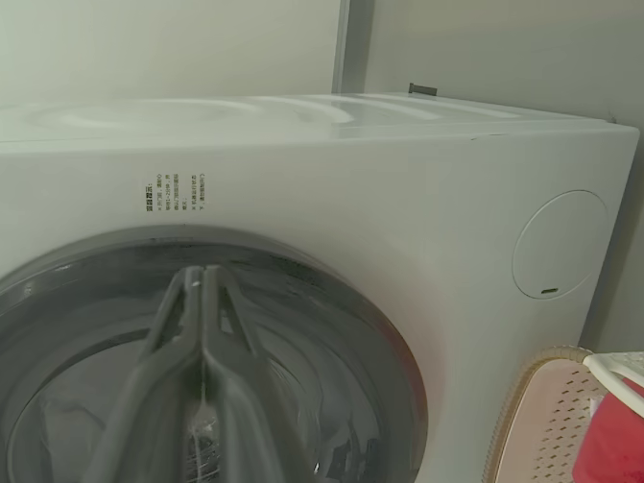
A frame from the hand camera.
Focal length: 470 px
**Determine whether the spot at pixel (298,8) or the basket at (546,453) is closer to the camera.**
the basket at (546,453)

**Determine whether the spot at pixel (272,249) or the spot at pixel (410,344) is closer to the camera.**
the spot at pixel (272,249)

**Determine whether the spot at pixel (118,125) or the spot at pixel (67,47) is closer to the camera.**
the spot at pixel (118,125)

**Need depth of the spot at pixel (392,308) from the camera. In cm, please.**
46.3 cm

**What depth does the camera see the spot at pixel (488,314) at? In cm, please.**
50.3 cm

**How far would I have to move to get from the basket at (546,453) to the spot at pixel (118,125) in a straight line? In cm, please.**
53.4 cm

